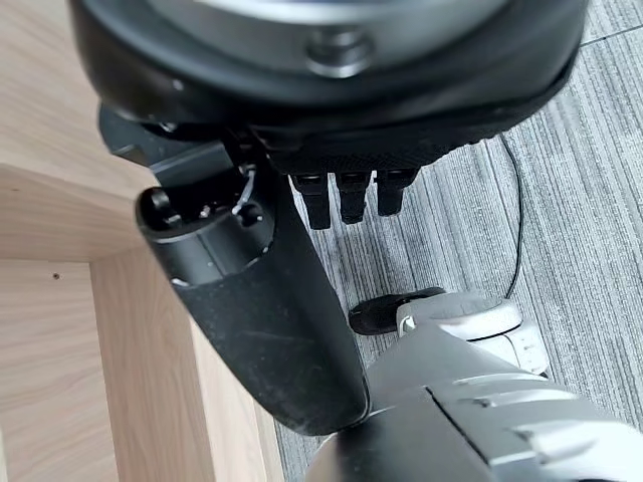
Looking at this photo, what's the depth of point (x=195, y=260)?
A) 66 millimeters B) 43 millimeters C) 101 millimeters

A)

Looking at this photo, what's the depth of point (x=545, y=178)?
A) 1456 millimeters B) 314 millimeters C) 524 millimeters D) 873 millimeters

C)

Looking at this photo, what's the depth of point (x=123, y=126)?
A) 192 millimeters B) 337 millimeters C) 62 millimeters D) 109 millimeters

C)

Looking at this photo, what's the depth of point (x=461, y=344)?
A) 174 millimeters B) 372 millimeters

A)

Looking at this photo, what's the depth of point (x=283, y=264)?
A) 74 millimeters B) 25 millimeters C) 36 millimeters D) 52 millimeters

A)

Looking at this photo, what's the depth of point (x=271, y=237)?
A) 71 millimeters B) 46 millimeters C) 30 millimeters

A)

Let me know the depth of point (x=283, y=226).
A) 24 millimeters B) 52 millimeters C) 76 millimeters D) 35 millimeters

C)

